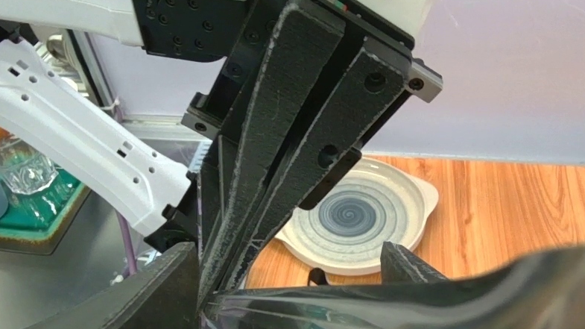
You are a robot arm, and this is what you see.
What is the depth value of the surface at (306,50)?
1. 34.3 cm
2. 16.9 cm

2. 16.9 cm

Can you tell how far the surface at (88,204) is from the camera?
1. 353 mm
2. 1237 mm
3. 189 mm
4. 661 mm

4. 661 mm

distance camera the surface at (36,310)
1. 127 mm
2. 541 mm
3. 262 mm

2. 541 mm

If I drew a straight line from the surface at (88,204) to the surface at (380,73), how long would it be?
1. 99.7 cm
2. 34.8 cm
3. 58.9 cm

3. 58.9 cm

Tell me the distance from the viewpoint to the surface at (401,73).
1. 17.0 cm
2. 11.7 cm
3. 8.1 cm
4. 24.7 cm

1. 17.0 cm

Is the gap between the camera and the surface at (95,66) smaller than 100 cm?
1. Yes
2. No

1. Yes

